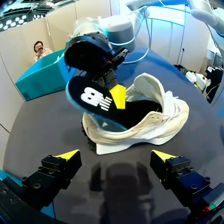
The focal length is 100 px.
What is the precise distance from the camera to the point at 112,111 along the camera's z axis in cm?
14.6

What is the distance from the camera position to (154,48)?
1702 mm

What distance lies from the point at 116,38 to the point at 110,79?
0.174 m

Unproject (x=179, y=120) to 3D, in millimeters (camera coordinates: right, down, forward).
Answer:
(159, 19, 196)

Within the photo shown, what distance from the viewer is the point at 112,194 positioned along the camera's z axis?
15.8 centimetres

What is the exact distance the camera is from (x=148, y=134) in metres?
0.184

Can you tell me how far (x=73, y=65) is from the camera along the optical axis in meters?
0.170

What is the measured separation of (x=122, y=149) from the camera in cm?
21.7

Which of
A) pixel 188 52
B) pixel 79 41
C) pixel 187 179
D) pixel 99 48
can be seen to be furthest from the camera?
pixel 188 52

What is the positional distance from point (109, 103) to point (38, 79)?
1.332 ft

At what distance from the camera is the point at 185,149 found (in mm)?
200

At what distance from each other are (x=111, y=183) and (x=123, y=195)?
0.132 ft

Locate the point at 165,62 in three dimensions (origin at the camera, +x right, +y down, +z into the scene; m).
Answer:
(0.367, -0.347, 0.552)

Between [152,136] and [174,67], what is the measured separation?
57.7cm

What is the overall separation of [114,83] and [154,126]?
0.358ft

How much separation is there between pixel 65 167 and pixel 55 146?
21.6cm

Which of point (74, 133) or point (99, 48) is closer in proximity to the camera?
point (99, 48)

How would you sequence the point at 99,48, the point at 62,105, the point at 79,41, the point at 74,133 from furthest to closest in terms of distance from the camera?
the point at 62,105, the point at 74,133, the point at 99,48, the point at 79,41

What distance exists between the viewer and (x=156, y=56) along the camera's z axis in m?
0.634

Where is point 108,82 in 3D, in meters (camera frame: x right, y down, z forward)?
(-0.007, -0.052, 0.172)

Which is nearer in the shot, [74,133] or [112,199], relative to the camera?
[112,199]

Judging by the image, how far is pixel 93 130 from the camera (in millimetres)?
168

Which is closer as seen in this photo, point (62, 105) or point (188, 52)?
point (62, 105)
